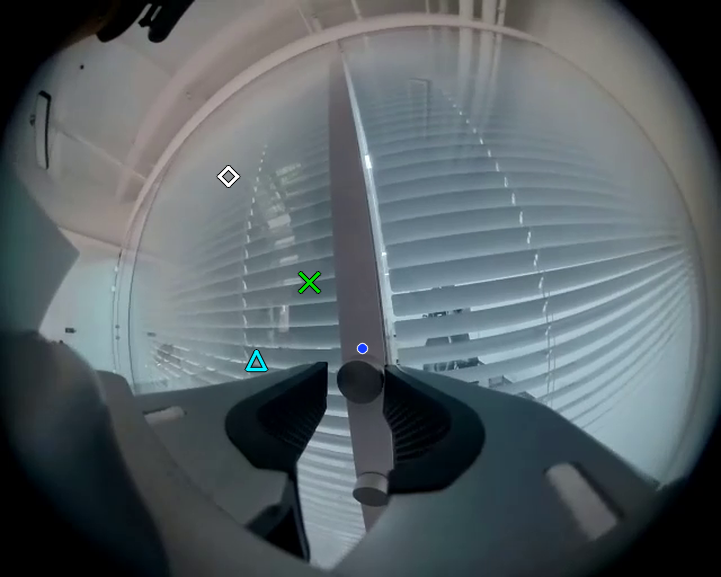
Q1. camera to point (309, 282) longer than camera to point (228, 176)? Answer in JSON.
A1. {"answer": false}

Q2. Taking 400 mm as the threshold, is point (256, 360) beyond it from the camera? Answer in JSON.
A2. {"answer": false}

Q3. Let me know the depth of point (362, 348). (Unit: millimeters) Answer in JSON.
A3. {"answer_mm": 93}

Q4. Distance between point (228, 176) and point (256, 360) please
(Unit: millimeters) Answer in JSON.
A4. {"answer_mm": 366}

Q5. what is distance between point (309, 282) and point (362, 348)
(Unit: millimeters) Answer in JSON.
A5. {"answer_mm": 114}

